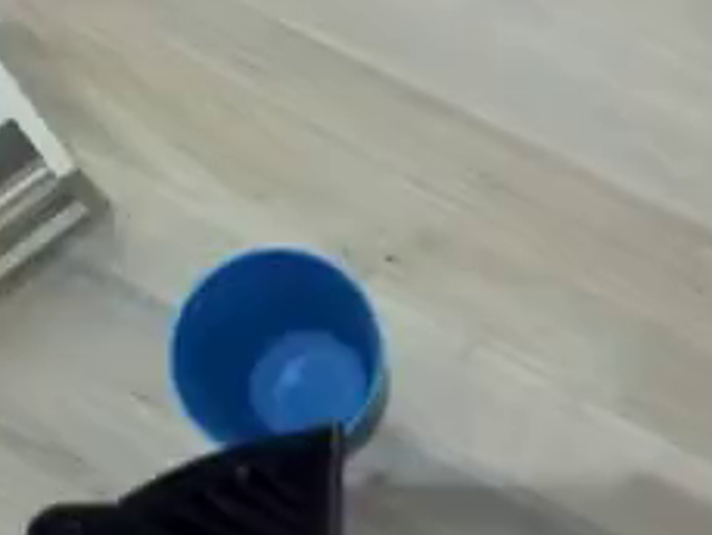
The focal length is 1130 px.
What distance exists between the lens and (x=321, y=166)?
1.710 ft

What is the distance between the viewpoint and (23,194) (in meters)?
0.480

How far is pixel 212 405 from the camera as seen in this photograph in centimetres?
43.1

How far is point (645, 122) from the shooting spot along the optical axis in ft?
1.689

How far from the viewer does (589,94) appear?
52.0 centimetres

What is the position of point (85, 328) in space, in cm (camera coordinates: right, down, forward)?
(-12.2, 2.8, 51.1)

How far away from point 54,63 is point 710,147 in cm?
30.2

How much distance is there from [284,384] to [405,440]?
5.8 centimetres

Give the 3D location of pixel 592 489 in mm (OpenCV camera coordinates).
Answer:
(101, 95, 478)

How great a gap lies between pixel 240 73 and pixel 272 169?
0.049m

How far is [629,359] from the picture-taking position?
490 millimetres

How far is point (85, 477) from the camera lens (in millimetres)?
495

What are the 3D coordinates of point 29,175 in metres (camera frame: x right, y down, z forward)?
(-0.145, -0.040, 0.511)

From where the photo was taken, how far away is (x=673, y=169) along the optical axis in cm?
50.9

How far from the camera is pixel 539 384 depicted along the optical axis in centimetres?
49.1

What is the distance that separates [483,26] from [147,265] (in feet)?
0.616

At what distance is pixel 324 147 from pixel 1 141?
5.54 inches
